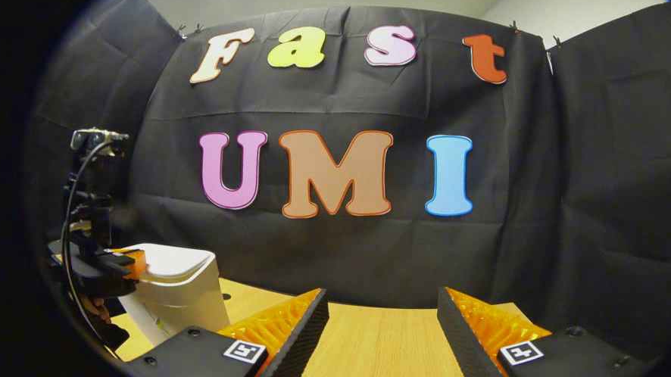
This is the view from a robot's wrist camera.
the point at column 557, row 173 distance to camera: 58.7 cm.
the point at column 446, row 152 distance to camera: 67.7 cm.
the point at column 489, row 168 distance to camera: 64.5 cm.
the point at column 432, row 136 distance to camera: 69.3 cm.
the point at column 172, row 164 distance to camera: 82.9 cm.
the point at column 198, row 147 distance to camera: 84.0 cm.
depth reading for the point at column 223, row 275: 81.8 cm.
